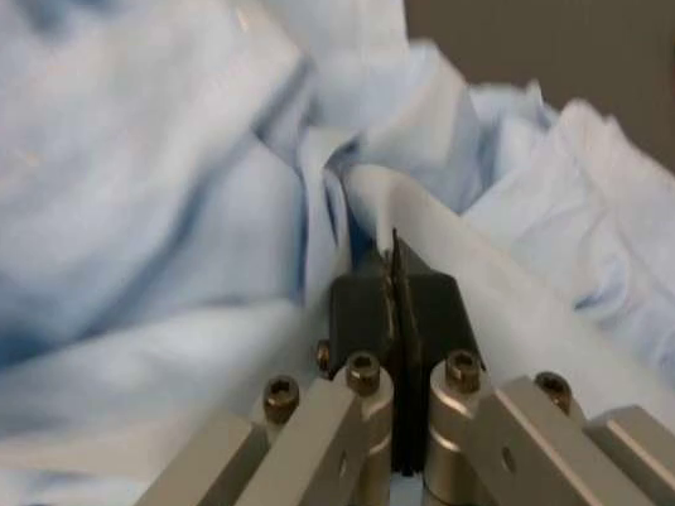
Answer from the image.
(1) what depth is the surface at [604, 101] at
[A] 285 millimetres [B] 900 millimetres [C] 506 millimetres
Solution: [A]
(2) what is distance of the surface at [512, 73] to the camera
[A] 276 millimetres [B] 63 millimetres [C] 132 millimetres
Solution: [A]
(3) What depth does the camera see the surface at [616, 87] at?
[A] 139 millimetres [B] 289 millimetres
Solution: [B]
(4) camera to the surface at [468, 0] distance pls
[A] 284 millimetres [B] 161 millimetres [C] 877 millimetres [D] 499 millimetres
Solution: [A]
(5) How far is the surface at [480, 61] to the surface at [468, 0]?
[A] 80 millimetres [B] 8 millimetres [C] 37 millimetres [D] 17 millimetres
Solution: [C]
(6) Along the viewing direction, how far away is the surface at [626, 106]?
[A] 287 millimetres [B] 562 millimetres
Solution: [A]
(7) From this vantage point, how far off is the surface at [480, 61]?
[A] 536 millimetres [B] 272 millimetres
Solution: [B]
